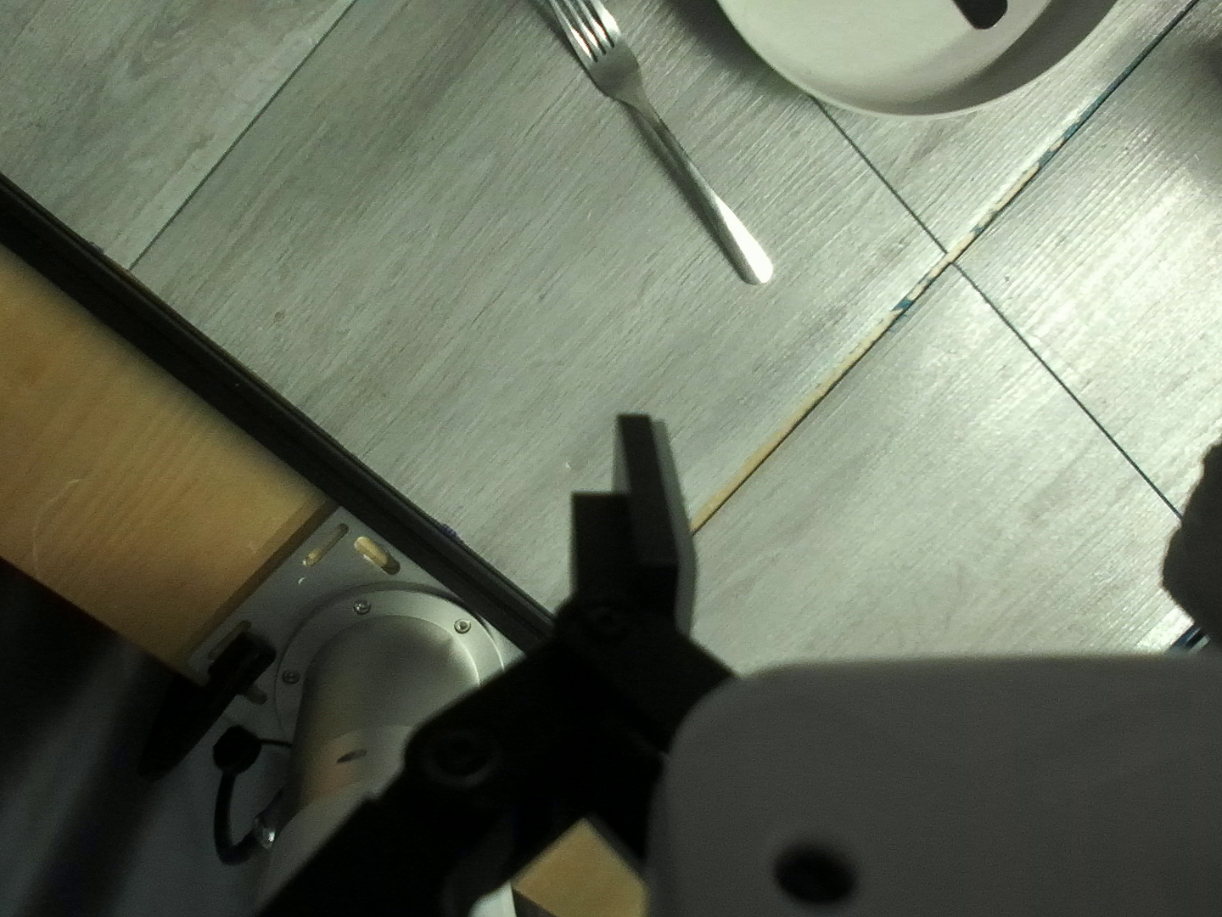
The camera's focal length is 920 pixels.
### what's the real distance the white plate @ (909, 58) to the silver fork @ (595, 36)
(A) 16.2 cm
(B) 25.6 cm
(A) 16.2 cm

